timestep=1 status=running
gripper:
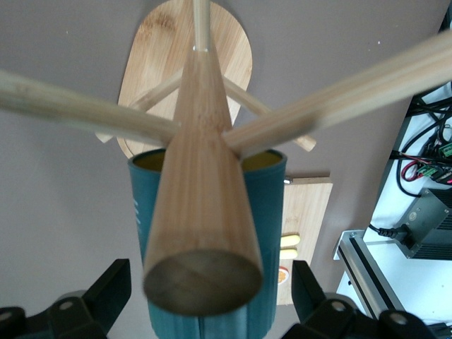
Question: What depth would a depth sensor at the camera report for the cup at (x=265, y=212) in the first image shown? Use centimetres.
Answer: 10.4

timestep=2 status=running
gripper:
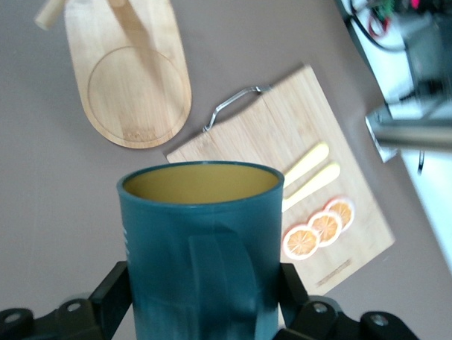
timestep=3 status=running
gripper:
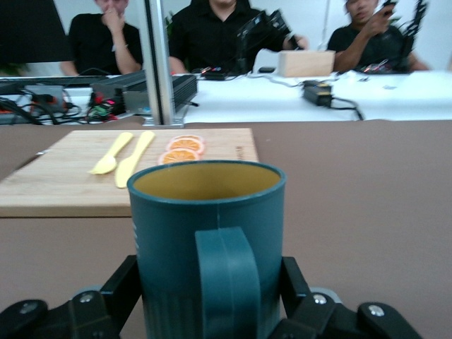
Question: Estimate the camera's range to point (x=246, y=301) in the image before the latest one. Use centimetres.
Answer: 11.6

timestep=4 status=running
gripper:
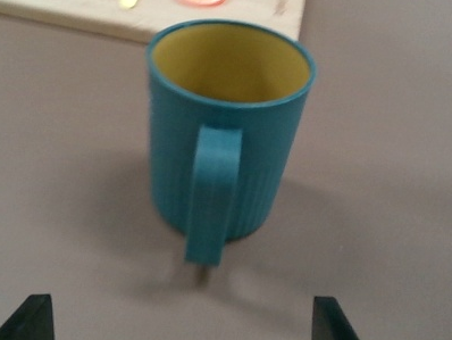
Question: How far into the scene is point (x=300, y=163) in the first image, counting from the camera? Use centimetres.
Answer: 39.6

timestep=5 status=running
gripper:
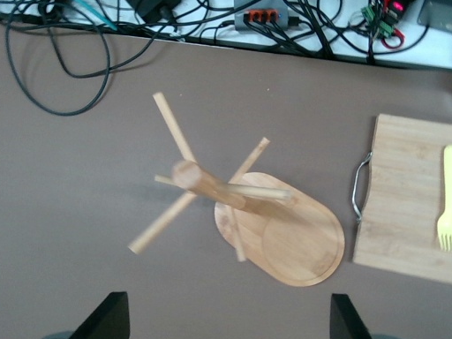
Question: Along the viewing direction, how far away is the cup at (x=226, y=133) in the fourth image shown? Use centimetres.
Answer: 19.3

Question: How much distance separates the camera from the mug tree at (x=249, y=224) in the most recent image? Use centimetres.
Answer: 54.9

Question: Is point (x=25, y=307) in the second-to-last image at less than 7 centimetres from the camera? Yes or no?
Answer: no

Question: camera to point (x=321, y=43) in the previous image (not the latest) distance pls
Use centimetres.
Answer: 45.2

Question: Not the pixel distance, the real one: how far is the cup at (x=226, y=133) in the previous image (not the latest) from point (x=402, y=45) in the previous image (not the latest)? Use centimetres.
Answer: 35.5

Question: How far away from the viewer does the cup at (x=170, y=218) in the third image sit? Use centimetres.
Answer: 10.4

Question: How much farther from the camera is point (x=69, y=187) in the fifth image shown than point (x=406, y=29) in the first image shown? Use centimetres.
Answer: 32.9

